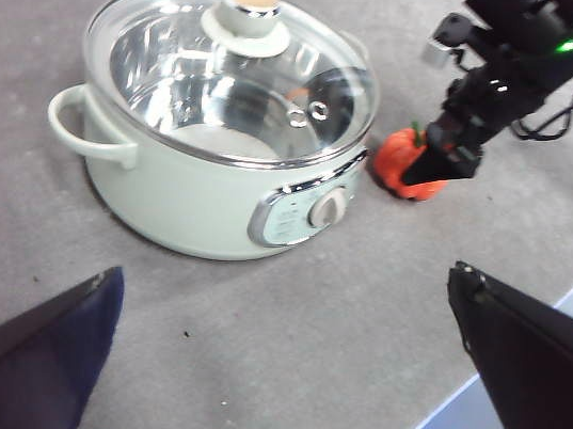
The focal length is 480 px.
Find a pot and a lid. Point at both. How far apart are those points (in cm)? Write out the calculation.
Pot: at (227, 107), depth: about 51.1 cm
Lid: at (175, 43), depth: about 44.9 cm
Difference in the image plane: about 6.4 cm
Depth difference = 51.1 - 44.9 = 6.2 cm
Total distance = sqrt(difference in the image plane^2 + depth difference^2) = sqrt(6.4^2 + 6.2^2) = 8.9 cm
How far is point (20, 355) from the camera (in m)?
0.088
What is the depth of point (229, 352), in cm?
37.9
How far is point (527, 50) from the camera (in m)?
0.387
